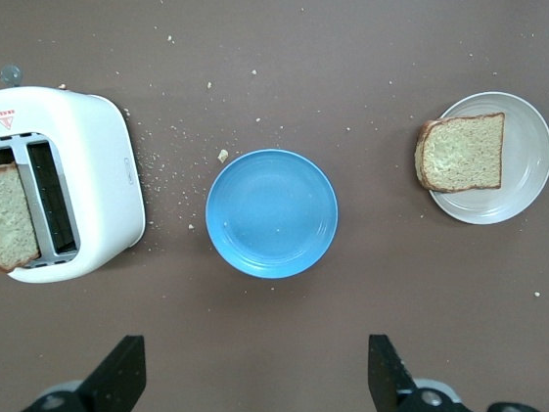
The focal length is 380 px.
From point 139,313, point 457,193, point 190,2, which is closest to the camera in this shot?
point 190,2

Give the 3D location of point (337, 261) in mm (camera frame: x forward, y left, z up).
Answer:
(610, -101, -90)

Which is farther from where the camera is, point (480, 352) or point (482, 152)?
point (480, 352)

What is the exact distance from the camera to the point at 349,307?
24.59 inches

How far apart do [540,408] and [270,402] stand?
47.7cm

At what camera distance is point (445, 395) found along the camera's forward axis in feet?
0.34

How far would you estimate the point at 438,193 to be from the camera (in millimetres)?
574

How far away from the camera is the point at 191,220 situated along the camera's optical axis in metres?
0.60

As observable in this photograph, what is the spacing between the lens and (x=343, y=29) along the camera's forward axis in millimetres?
545

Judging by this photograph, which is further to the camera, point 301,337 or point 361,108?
point 301,337

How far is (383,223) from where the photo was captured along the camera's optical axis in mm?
599

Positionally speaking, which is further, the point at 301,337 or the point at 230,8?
the point at 301,337

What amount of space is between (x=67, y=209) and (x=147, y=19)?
30.0cm

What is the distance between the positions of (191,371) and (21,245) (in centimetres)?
35.7

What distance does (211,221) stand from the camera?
57.7 cm

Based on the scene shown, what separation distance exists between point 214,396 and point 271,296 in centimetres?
20.9

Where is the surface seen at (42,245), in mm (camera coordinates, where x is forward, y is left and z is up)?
(438, 266, -45)

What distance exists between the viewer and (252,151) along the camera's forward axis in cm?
58.0

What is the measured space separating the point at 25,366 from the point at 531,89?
0.92 meters

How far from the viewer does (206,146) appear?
57.5cm

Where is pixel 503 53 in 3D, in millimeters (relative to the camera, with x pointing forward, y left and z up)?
(551, -342, 228)

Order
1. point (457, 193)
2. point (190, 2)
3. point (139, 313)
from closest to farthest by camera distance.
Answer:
point (190, 2) < point (457, 193) < point (139, 313)

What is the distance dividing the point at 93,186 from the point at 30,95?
11.4cm
